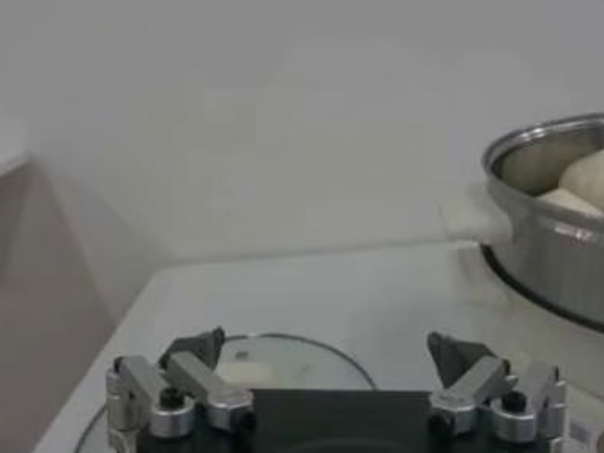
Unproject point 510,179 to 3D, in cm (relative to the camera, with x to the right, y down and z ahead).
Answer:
(18.1, -4.1, 44.6)

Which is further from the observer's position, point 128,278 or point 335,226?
point 128,278

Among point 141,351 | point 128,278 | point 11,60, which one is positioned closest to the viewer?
point 141,351

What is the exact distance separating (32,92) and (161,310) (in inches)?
14.57

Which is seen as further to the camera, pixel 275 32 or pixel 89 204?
pixel 89 204

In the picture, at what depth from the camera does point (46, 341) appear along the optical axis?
0.912m

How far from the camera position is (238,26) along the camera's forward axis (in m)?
0.689

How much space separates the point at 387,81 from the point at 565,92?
0.239m

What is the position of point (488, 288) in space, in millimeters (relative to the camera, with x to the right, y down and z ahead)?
(142, 47, 395)

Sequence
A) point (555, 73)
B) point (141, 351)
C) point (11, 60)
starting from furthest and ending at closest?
point (11, 60), point (555, 73), point (141, 351)

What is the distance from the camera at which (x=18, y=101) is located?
75.4cm

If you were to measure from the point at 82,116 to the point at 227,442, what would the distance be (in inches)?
28.12

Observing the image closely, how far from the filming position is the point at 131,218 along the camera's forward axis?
809 millimetres

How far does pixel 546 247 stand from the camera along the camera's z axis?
326 millimetres

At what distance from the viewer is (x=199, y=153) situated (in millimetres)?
761

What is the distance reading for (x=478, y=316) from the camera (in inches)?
23.26

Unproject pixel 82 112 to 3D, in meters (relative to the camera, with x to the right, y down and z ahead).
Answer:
(-0.319, -0.165, 0.752)

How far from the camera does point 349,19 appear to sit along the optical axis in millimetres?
674

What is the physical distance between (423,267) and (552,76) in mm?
307

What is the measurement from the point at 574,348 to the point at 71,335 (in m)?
0.816

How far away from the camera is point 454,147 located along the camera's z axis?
2.382 ft

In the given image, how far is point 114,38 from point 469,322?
59.1 cm
